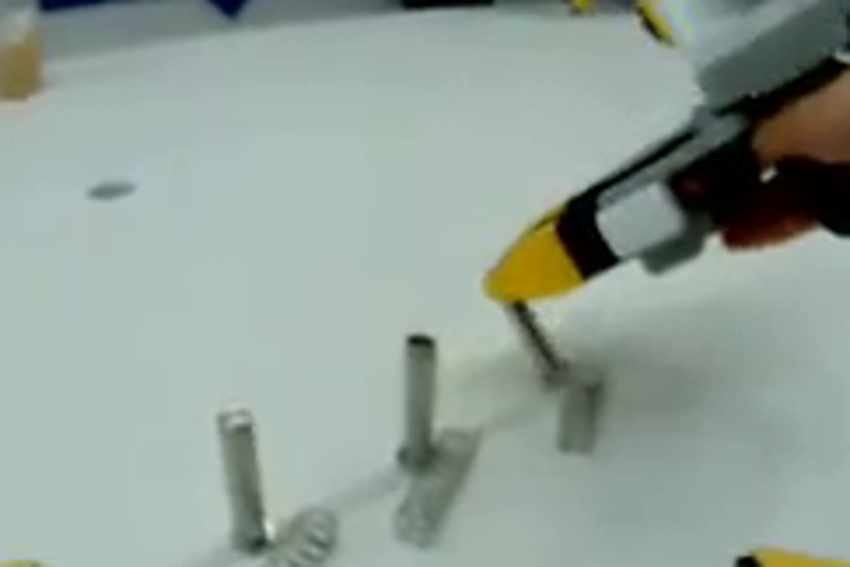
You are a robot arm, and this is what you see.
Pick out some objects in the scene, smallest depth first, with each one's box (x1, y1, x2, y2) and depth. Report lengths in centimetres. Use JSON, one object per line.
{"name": "metal cylinder", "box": [217, 410, 269, 553], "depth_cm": 22.3}
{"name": "metal cylinder", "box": [399, 332, 437, 472], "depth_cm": 26.1}

